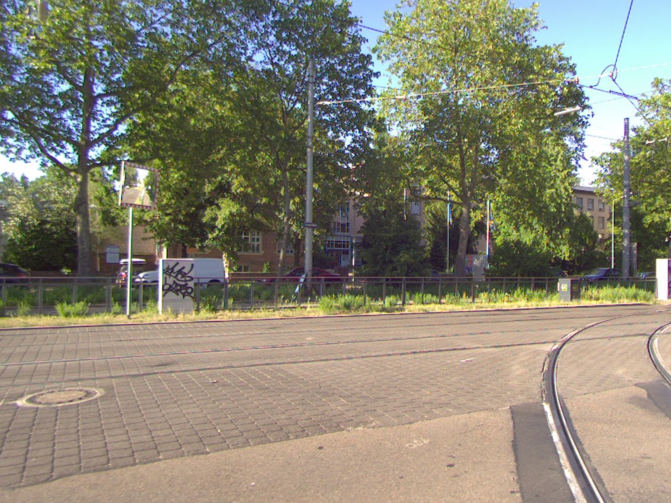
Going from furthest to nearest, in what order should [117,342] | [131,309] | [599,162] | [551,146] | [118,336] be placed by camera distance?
1. [551,146]
2. [599,162]
3. [131,309]
4. [118,336]
5. [117,342]

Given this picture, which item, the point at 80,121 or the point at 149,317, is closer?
the point at 149,317

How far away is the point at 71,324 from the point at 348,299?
294 inches

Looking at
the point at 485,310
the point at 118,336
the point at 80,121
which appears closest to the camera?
the point at 118,336

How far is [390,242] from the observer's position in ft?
89.2

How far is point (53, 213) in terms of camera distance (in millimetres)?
37780

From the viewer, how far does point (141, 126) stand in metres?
26.7

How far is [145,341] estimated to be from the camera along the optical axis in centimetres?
852

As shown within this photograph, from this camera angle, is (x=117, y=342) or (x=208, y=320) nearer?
(x=117, y=342)

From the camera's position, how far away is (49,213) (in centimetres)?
3713

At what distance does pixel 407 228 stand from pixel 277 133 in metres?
8.21

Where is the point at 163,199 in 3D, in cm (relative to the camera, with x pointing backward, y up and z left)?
(-4075, 376, 1289)

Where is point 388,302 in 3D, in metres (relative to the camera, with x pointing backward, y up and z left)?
(-15.07, -1.41, -1.53)

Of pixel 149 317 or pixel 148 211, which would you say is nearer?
pixel 149 317

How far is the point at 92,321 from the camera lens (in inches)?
433

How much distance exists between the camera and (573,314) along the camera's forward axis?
1321 cm

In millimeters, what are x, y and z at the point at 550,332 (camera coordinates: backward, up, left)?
(-9879, -1497, -4117)

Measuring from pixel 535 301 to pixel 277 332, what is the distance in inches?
424

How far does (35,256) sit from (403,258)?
25839 mm

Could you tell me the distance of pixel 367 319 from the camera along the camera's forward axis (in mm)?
11808

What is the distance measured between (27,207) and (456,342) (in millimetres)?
36208

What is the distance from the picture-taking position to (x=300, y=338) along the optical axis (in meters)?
9.11

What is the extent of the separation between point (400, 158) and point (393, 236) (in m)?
5.17
